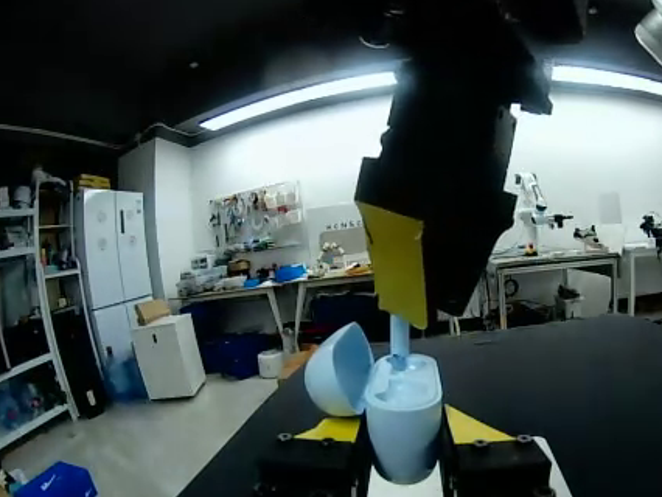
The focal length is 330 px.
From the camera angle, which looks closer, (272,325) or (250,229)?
(272,325)

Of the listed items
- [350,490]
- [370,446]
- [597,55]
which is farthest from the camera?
[597,55]

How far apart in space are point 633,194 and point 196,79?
15.824 ft

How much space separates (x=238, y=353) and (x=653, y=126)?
16.023ft

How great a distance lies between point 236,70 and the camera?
9.970 ft

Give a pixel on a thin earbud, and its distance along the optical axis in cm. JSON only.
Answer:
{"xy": [398, 340], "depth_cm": 11.3}

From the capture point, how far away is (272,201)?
3.378 m

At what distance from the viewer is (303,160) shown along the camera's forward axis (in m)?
3.330

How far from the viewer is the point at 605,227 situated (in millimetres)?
1924

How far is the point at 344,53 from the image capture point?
9.123 ft

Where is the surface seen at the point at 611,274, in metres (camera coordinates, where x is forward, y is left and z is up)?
(1.759, -2.035, -0.136)

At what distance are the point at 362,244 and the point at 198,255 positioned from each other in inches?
77.39

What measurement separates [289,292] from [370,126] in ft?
5.932

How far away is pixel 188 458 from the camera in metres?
1.427

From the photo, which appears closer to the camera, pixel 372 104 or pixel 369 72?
pixel 369 72

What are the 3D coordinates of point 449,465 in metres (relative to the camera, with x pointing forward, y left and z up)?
(0.071, -0.030, -0.059)

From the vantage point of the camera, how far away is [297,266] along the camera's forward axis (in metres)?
3.039

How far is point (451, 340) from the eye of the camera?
22.36 inches
